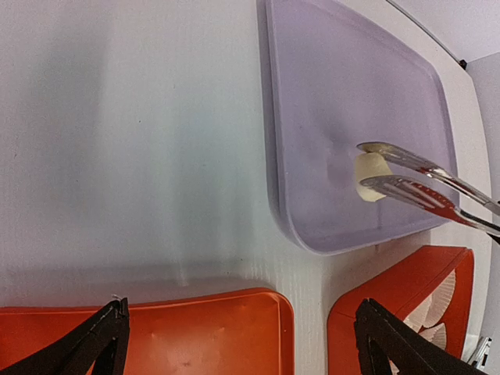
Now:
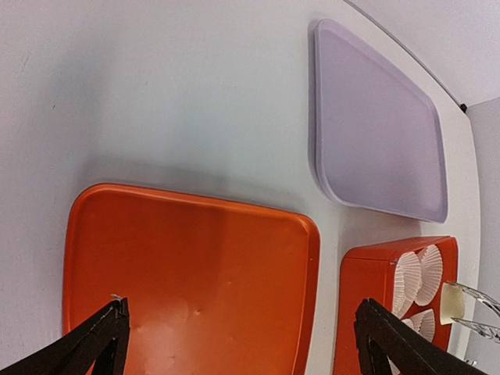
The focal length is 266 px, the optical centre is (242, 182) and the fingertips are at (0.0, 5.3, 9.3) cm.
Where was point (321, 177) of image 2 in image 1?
[288, 226]
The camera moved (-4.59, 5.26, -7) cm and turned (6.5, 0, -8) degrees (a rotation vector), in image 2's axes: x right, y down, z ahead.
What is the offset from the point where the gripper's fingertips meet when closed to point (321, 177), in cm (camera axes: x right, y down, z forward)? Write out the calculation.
Match in image 1: (288, 226)
Lens distortion: small
With the camera's turn undone = (288, 226) rotated by (-6.5, 0, 8) degrees = (280, 264)
Shift in y = 264 − 177 = 87 px
Pixels from centre = 264 − 182 = 82 px
Depth = (focal length × move down − pixels from centre × move ahead) / shift = (266 × 5.26 − 82 × (-7)) / 87 = (1399.16 − (-574)) / 87 = 1973.16 / 87 = 22.7 cm
Right of the camera ≈ 6.9 cm
Down from the camera ≈ -0.5 cm
Offset = (right, down, depth) − fingertips = (6.9, -0.5, 22.7) − (0.0, 5.3, 9.3) = (6.9, -5.8, 13.4) cm
Would closing now pinch that exact spot? no
